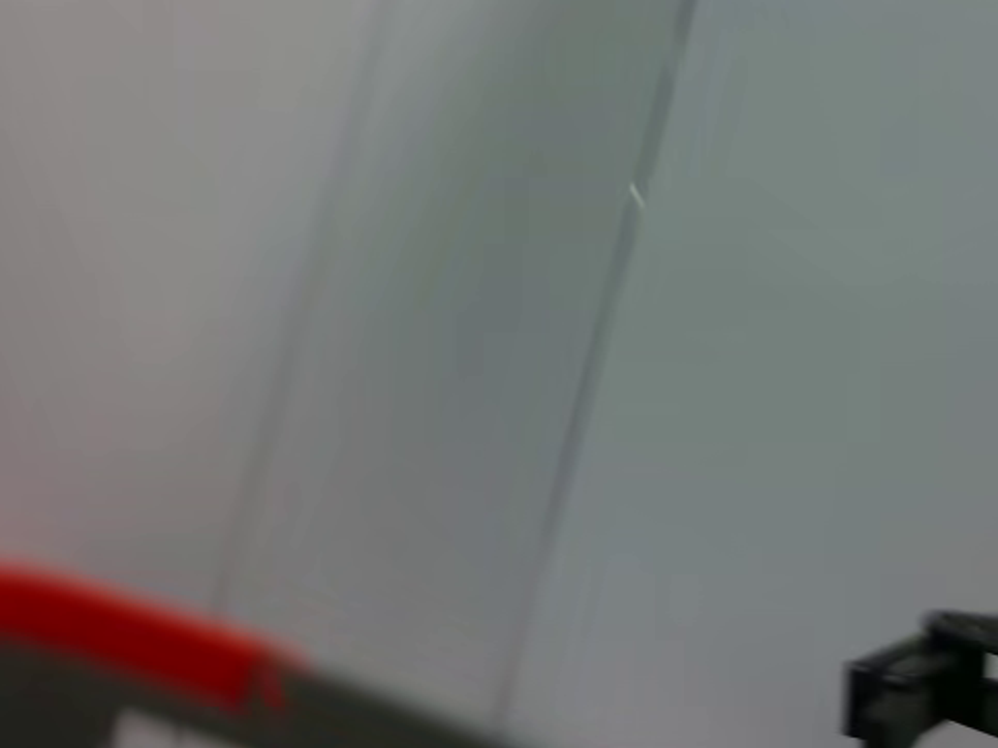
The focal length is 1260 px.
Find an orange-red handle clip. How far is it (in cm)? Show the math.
Pixel: (100, 629)
Edge pixels: (107, 665), (126, 595)
Size in the image = √((126 - 107)² + (665 - 595)²) = 73 px
Actual size ≈ 2.4 cm
Depth = focal length · actual size / size in the image = 1260 · 2.4 / 73 = 41.4 cm
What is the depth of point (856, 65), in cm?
91.9
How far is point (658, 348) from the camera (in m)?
0.945
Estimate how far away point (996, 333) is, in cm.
86.9
